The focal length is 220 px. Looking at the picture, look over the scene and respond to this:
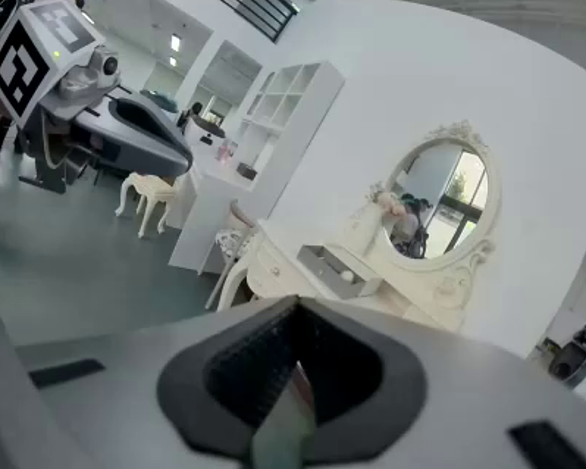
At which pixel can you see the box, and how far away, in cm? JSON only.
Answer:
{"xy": [337, 275], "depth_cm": 70.5}

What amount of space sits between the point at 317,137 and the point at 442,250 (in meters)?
1.170

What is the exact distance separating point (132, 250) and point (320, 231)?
1306 millimetres

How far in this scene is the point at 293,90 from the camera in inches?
59.48

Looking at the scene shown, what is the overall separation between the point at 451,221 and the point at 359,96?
1052mm

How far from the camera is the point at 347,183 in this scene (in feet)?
4.054

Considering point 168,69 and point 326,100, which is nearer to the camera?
point 326,100

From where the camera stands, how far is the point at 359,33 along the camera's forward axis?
56.39 inches

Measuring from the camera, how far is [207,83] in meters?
3.411

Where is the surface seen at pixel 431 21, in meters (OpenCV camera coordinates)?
(0.929, -1.388, 0.903)

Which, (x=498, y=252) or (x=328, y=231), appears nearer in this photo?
(x=498, y=252)

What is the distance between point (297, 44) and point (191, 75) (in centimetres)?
164.0

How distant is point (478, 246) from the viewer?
0.680 m

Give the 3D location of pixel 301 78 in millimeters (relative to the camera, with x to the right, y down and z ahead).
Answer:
(57, -1208, 1466)

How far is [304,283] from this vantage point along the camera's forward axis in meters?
0.761

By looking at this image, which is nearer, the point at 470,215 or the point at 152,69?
the point at 470,215

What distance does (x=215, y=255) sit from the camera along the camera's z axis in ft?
5.414

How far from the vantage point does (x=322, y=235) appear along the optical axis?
1.289 metres
